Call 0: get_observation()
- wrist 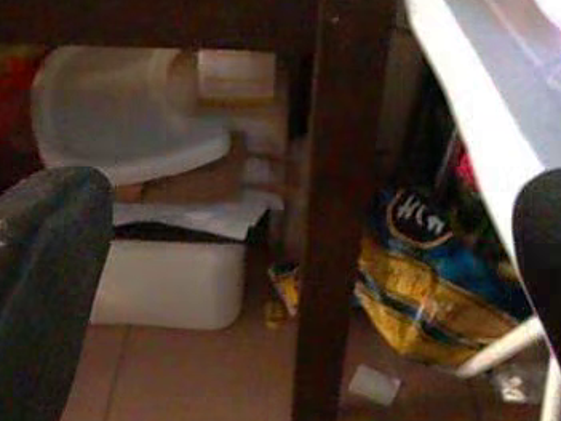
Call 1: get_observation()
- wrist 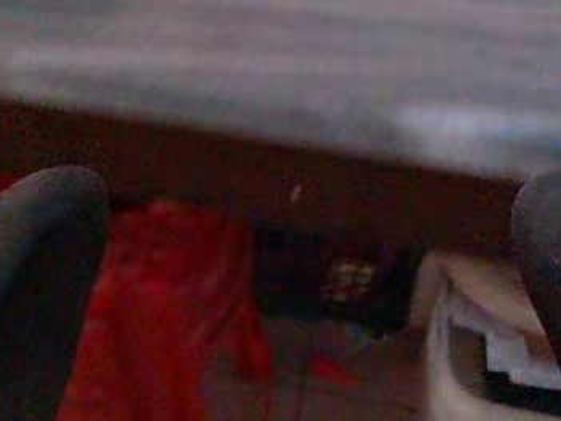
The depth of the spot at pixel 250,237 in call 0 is 93.4 centimeters.
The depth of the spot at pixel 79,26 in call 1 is 21.1 centimeters.
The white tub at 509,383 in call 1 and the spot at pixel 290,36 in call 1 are 58.5 centimeters apart.
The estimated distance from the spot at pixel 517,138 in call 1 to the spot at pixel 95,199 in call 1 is 13.4 centimeters.
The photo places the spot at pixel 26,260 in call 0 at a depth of 7.1 centimeters.
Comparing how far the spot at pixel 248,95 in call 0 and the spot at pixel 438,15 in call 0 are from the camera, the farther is the spot at pixel 248,95 in call 0.
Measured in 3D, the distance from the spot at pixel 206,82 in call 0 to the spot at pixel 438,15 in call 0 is 66.6 centimeters.
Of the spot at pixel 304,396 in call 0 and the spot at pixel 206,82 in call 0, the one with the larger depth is the spot at pixel 206,82 in call 0.
